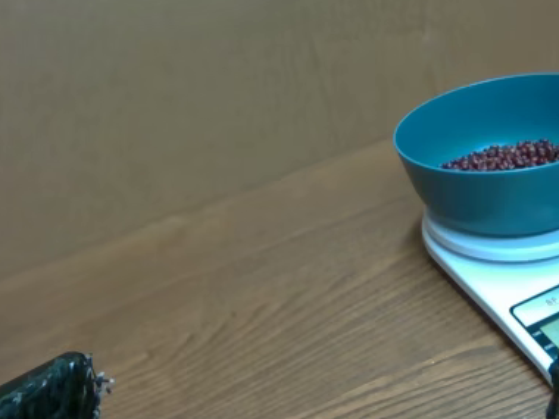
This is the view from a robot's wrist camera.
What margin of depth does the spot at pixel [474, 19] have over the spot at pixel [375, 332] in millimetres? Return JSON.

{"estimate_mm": 255}

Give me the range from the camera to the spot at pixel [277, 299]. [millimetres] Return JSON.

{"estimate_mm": 405}

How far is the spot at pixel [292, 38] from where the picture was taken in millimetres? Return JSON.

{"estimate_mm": 567}

